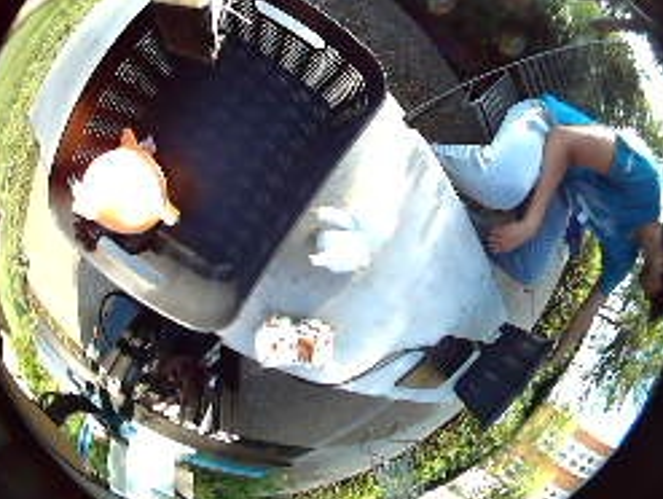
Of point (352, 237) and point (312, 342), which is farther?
point (312, 342)

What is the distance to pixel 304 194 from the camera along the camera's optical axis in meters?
0.205

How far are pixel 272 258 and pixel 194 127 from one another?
237 mm

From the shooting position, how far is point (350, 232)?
11.94 inches

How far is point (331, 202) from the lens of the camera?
340 mm

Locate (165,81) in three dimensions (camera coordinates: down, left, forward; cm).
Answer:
(-23.9, 26.1, 17.8)

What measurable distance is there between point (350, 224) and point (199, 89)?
31.3cm

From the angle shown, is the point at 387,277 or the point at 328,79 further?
the point at 387,277

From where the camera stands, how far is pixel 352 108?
22.1cm

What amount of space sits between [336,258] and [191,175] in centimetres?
25.2

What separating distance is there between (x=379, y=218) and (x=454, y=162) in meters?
0.372

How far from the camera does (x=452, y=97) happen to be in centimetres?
83.3

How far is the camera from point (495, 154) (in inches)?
14.53

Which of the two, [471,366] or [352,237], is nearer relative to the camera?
[352,237]

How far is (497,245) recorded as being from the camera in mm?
515

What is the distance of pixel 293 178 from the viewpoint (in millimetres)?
297

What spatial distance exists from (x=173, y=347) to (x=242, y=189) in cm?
52.0

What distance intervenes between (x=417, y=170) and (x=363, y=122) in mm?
243

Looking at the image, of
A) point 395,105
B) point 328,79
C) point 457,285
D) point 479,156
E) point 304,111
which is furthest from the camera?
point 457,285

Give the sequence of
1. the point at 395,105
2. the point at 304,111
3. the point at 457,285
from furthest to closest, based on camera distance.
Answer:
the point at 457,285 → the point at 395,105 → the point at 304,111

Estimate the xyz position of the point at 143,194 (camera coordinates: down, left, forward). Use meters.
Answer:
(-0.053, 0.228, 0.180)

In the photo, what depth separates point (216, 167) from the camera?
259 mm

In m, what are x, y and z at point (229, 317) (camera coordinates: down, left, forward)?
(0.082, 0.114, 0.217)
